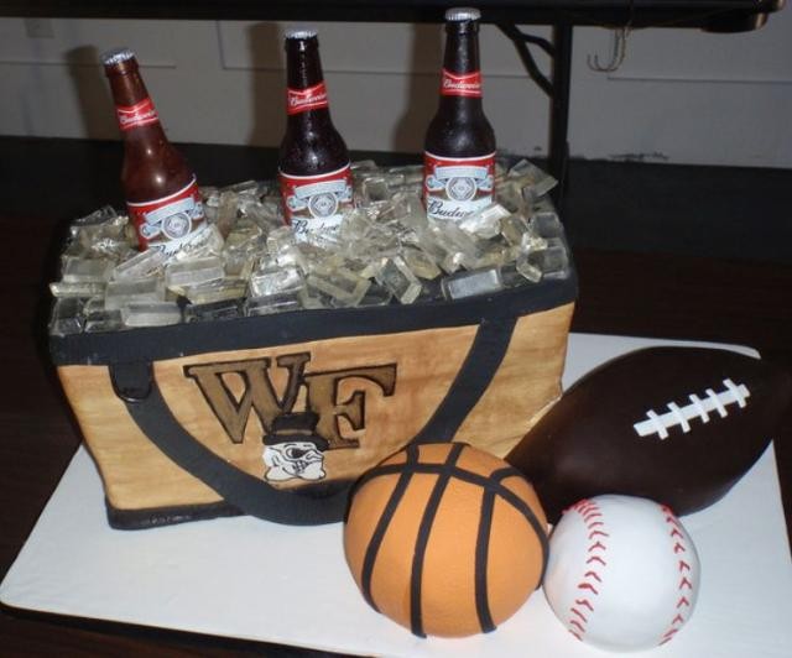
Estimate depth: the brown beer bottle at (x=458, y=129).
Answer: 106 cm
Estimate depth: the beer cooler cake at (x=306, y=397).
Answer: 106 cm
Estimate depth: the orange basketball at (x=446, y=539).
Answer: 96 cm
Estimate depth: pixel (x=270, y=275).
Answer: 103 cm
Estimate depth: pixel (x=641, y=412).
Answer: 105 cm
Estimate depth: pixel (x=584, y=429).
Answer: 105 cm
